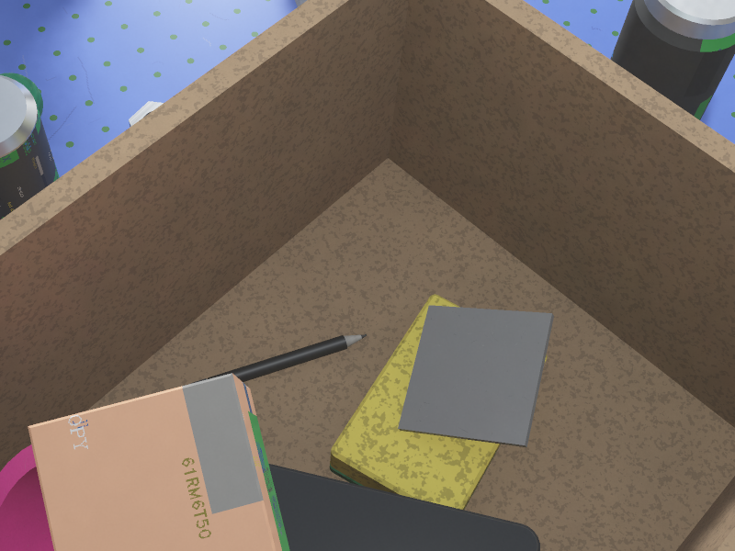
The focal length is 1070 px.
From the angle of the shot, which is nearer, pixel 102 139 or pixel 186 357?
pixel 186 357

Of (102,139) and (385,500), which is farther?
(102,139)

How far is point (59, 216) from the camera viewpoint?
0.434 m

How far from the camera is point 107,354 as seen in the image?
54.5cm

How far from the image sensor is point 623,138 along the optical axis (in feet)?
1.643

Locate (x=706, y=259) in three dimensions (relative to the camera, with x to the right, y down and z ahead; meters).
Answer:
(0.163, -0.008, 0.513)

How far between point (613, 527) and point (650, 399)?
0.260 feet

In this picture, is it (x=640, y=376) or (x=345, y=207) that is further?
(x=345, y=207)

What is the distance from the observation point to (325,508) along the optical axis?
0.500 meters

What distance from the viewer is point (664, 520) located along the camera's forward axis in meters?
0.556

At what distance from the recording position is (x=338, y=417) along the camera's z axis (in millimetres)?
574

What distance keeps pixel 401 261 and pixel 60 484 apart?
13.28 inches

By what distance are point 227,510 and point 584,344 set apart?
0.334 m

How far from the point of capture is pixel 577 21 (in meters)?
0.739

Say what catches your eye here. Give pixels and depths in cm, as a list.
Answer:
- pen (292,358): 58.2 cm
- tile (477,374): 53.5 cm

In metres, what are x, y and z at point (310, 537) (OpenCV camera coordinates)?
(-0.027, 0.121, 0.493)

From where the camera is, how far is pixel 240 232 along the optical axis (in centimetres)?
57.2
